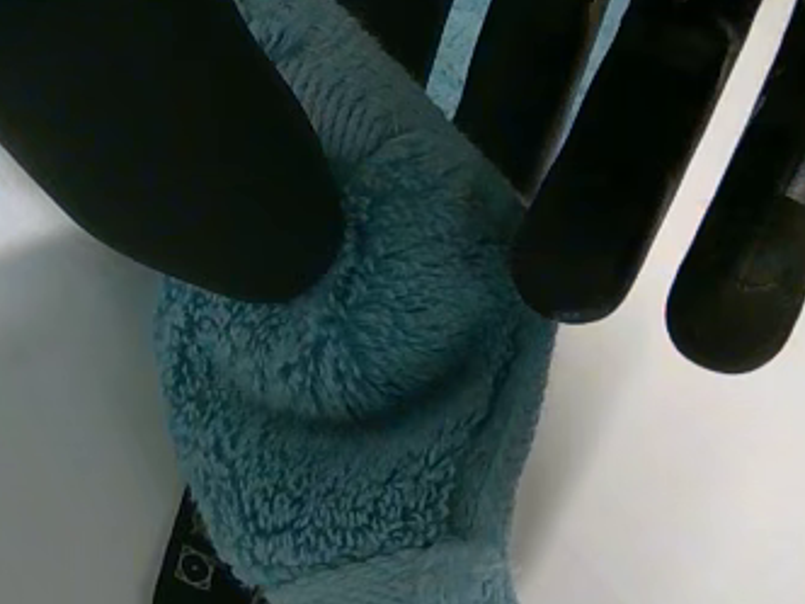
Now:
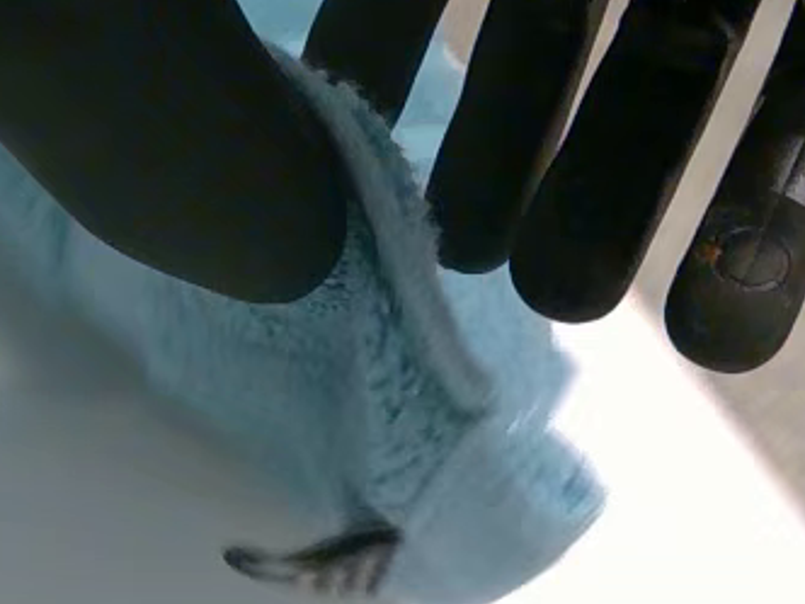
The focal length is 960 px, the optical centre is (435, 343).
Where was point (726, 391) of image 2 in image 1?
out of view
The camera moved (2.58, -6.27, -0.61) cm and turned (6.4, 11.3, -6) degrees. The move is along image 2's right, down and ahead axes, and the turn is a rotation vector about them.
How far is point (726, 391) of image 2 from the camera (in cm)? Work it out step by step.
In image 1: out of view, so can't triangulate
Estimated depth ≈ 66.3 cm
